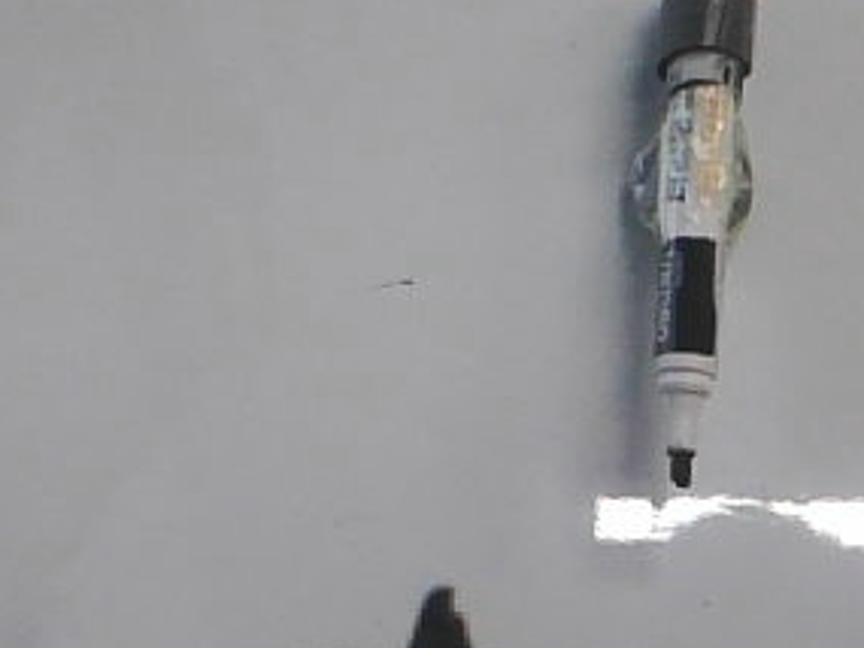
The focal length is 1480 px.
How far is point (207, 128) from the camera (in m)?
0.392
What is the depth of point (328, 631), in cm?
36.8
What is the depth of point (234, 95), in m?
0.393
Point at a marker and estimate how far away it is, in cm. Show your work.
Location: (692, 174)
Edge pixels: (640, 207), (746, 209)
Apparent size = √((746 − 640)² + (209 − 207)²) = 106 px
Physical size ≈ 2.7 cm
Depth = focal length × physical size / apparent size = 1480 × 2.7 / 106 = 37.7 cm
